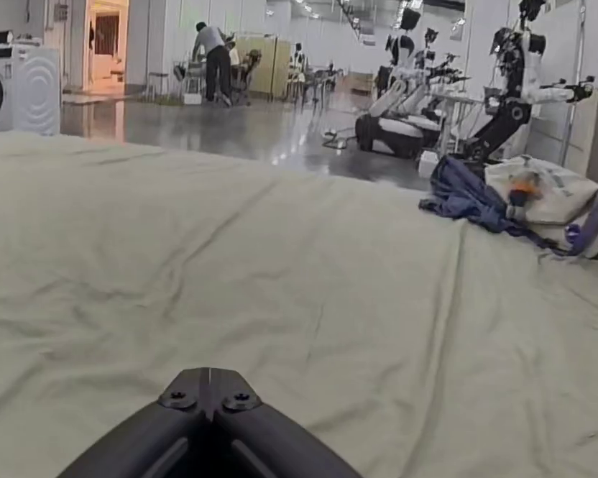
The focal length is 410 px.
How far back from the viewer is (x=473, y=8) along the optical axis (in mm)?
5103

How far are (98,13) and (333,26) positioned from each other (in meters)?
4.518

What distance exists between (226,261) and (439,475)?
39.4cm

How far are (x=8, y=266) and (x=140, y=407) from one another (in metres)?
0.303

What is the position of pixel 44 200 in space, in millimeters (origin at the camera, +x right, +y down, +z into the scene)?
(-479, -69, 669)

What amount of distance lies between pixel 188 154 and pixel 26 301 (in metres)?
0.810

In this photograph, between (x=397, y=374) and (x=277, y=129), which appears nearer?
(x=397, y=374)

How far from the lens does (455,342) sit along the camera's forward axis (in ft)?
1.547

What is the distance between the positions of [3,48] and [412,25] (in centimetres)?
383.0

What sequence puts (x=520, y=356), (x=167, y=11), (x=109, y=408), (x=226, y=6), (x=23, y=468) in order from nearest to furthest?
(x=23, y=468), (x=109, y=408), (x=520, y=356), (x=167, y=11), (x=226, y=6)

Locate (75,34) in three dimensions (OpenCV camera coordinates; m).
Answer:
(-4.140, -3.938, 6.297)

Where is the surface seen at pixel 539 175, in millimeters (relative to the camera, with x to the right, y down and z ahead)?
(609, -143, 921)

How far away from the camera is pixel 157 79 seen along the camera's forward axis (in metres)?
6.551

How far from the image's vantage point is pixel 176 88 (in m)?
6.514

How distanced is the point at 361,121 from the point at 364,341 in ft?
13.135

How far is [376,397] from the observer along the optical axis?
0.370 metres

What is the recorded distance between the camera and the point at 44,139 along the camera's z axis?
1.132 metres

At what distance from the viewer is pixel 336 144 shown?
4.320 m

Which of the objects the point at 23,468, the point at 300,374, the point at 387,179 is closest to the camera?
the point at 23,468

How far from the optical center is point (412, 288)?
584mm

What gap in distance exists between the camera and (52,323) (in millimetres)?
370

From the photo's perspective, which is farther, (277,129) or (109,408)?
(277,129)

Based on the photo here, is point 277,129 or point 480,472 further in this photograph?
point 277,129
